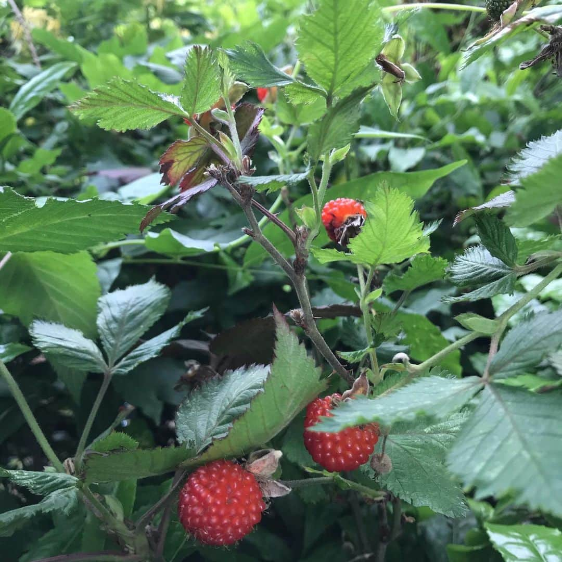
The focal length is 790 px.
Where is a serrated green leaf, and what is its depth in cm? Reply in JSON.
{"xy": [405, 404], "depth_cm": 13.2}
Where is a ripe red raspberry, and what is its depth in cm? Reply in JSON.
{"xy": [220, 503], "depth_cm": 15.4}
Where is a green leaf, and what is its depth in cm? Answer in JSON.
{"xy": [355, 192], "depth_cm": 22.1}
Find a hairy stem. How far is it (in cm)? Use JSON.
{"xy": [91, 420], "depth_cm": 18.2}
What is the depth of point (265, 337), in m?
0.190
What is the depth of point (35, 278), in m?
0.220
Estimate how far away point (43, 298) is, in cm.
21.9
